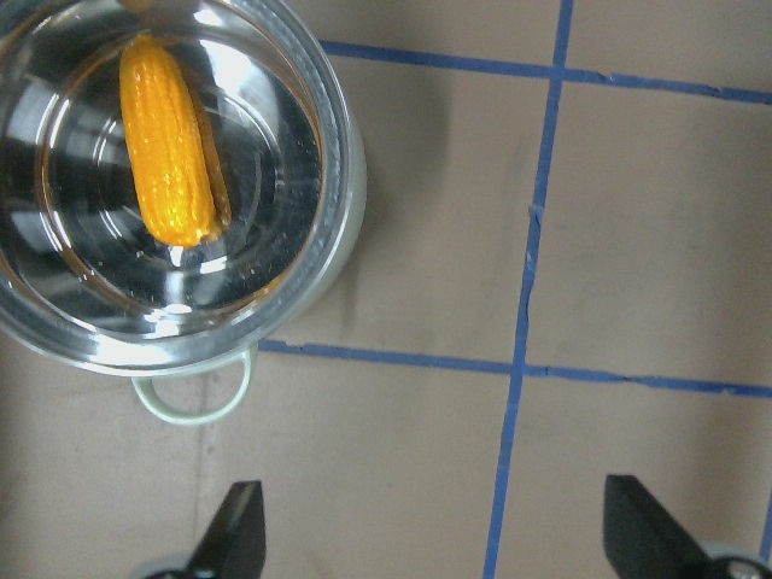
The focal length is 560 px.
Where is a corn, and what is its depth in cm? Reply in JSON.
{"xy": [164, 123], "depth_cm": 34.8}
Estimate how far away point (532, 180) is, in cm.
43.7
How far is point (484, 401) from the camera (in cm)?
45.4
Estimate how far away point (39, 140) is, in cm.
34.4
